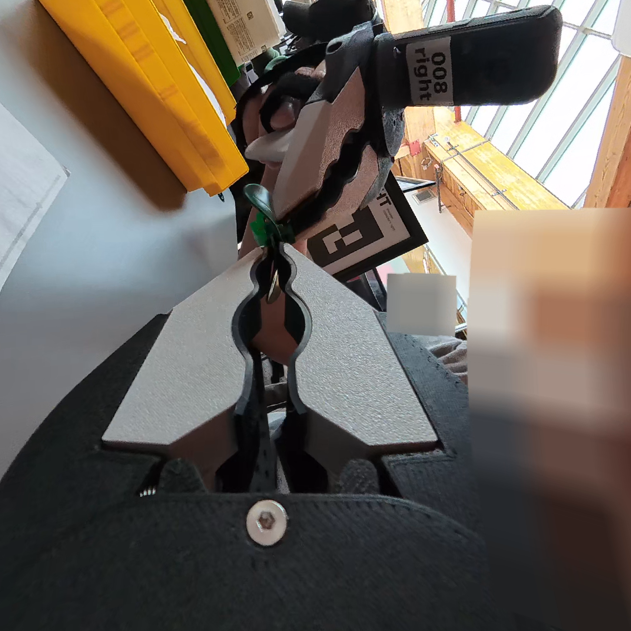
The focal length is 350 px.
1. Between the point at (238,307) and the point at (66,268), what's the distance? Measure in cm.
21.5
2. does the point at (66,268) sit further than 50 centimetres away from the lens
(Y/N)
N
3. Please tell me the depth of the point at (238,307) as seen from the camera. Measure in cm.
9.6
4. Quick one: depth of the point at (138,194)? Measure in cm.
36.3
5. Given the point at (250,117) and the point at (403,440), return the one farther from the camera.
point at (250,117)
6. Please report the distance between the lens and the point at (161,242). Measure in cm.
37.5
7. Please estimate how far the point at (138,194) lies from the point at (403,440). Measure in cm.
39.9
8. In this image, is the point at (209,36) over 27 centimetres away from the camera? (Y/N)
Y
